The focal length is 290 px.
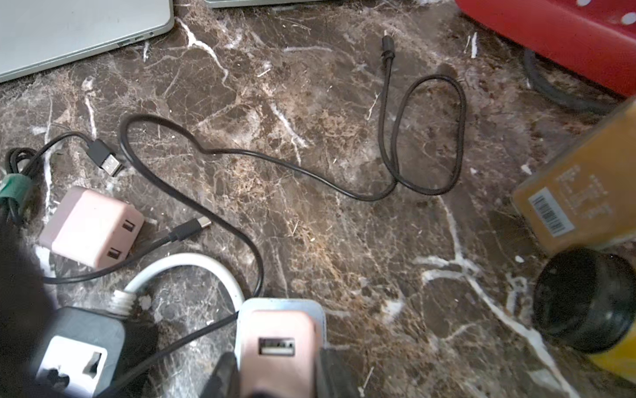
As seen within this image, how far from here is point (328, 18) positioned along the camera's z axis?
0.869 ft

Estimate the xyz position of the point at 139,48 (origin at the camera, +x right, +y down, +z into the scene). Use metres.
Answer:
(-0.170, -0.134, 0.258)

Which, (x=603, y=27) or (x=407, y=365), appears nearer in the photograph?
(x=407, y=365)

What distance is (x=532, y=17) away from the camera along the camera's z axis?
21.6cm

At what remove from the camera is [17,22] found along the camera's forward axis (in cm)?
25.9

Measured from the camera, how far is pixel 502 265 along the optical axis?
0.182 meters

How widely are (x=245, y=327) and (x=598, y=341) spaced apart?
0.146 meters

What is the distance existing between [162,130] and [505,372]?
0.261 m

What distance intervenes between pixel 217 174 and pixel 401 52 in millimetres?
172

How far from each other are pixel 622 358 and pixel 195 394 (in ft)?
0.643

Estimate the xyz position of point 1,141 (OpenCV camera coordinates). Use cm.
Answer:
(-27.5, -4.7, 22.0)

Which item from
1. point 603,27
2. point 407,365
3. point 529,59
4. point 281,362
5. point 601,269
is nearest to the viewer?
point 281,362

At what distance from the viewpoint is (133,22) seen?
0.253m

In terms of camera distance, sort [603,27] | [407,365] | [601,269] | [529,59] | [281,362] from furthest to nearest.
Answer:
[529,59] → [603,27] → [407,365] → [601,269] → [281,362]

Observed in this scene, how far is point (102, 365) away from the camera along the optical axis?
0.131 metres

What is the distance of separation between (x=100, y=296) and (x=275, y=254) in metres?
0.116

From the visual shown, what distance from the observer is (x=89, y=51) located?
24.6 centimetres

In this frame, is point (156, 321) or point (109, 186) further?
point (109, 186)

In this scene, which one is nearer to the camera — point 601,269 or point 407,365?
point 601,269

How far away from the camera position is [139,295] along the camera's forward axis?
17.2 cm

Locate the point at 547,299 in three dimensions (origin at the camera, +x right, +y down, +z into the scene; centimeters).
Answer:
(11.3, 4.7, 16.5)

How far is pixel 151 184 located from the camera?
203 mm

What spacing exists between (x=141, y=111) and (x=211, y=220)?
0.393 ft
